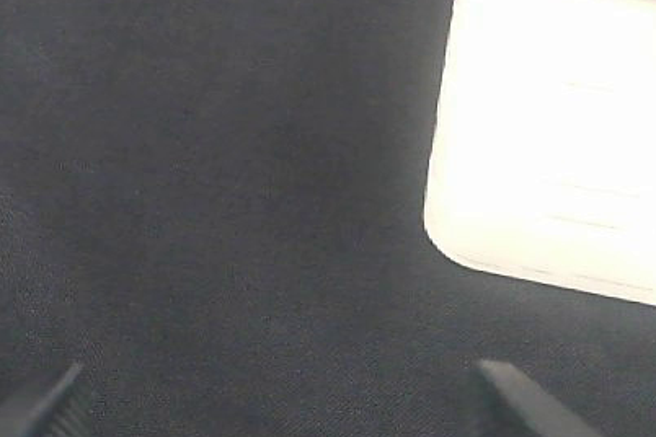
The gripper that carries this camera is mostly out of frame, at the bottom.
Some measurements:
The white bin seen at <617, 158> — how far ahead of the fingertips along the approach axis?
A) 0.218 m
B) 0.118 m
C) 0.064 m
A

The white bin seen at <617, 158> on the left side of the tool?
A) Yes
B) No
B

